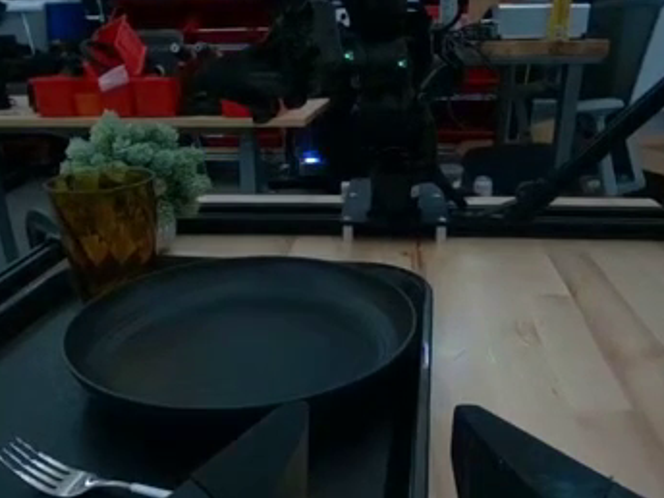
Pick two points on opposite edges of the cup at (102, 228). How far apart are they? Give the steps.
Real size: about 8.5 cm
Opposite edges: (62, 241), (156, 213)
Apparent size = sqrt((156 - 62)^2 + (241 - 213)^2) = 98 px
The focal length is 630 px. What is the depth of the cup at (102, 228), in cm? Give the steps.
Depth = focal length * real size / apparent size = 630 * 8.5 / 98 = 54.6 cm
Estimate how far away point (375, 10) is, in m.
0.586
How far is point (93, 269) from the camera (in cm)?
55.9
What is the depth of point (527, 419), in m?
0.396
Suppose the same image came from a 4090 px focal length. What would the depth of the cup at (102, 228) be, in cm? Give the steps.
Depth = focal length * real size / apparent size = 4090 * 8.5 / 98 = 354.7 cm
